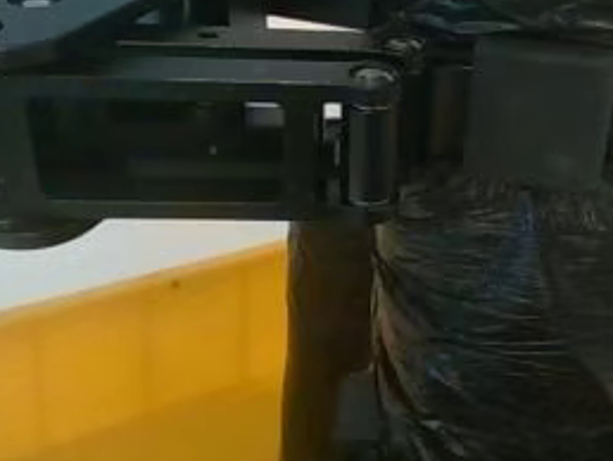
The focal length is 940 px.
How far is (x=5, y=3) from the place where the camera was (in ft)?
0.393

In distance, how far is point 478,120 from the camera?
128mm

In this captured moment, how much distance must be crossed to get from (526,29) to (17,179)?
0.067 metres

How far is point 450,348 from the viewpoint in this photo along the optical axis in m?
0.143

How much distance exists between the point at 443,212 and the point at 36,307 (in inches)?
12.01

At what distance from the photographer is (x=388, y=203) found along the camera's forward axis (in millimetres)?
135

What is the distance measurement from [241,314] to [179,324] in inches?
1.24

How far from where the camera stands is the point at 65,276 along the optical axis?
557mm

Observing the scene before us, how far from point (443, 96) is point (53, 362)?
322mm

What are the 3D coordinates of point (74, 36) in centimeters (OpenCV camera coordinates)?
(-2.7, -2.3, 11.5)

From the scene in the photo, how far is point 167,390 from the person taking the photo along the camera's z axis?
455 millimetres

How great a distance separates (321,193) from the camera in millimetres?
138

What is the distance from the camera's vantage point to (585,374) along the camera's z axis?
140 millimetres

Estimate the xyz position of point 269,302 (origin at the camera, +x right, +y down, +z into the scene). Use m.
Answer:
(-0.016, 0.035, 0.469)

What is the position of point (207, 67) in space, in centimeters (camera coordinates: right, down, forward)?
(-1.2, -2.0, 11.7)

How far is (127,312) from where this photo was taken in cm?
42.8

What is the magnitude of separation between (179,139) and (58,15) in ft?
0.067
